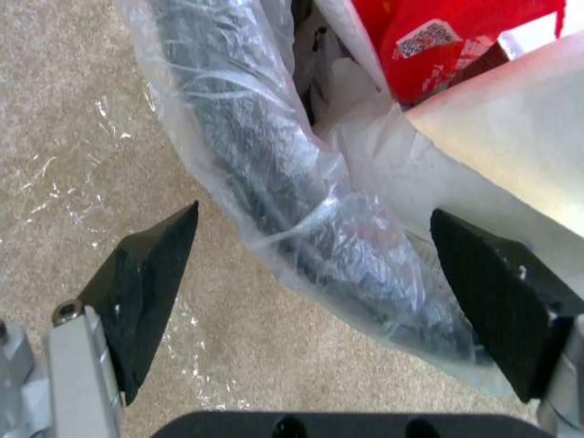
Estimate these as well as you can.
Need depth of the point at (114, 173) from the camera. (in cm)
31.7 cm

Need depth of the point at (185, 328) from the camera. (in cm)
32.5 cm

Need depth of the point at (154, 120) from the camera. (in cm)
32.2 cm

Need depth of the point at (128, 309) from the camera. (in cm)
8.8 cm

Need depth of the point at (187, 243) from the camera. (in cm)
12.9 cm

